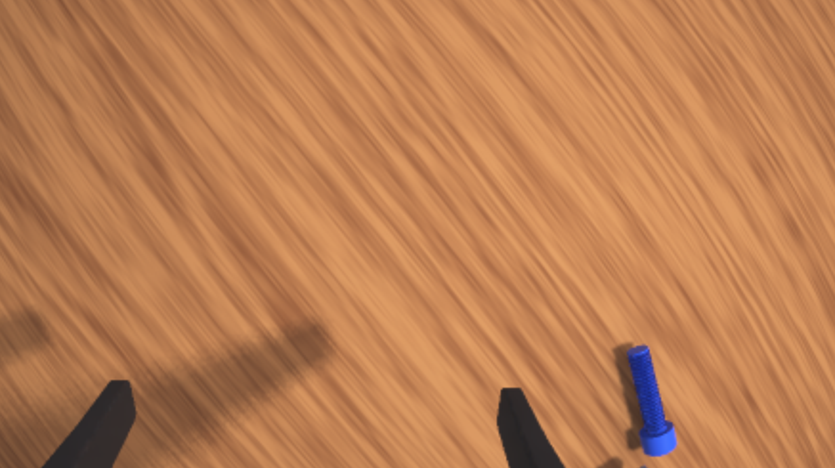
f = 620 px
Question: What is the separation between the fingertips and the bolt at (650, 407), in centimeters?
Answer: 12.2

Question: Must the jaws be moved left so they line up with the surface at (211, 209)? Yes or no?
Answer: Yes

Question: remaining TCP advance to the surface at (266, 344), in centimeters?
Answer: 6.2

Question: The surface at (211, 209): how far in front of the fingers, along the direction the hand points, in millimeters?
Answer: 76

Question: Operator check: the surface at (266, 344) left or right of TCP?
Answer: left

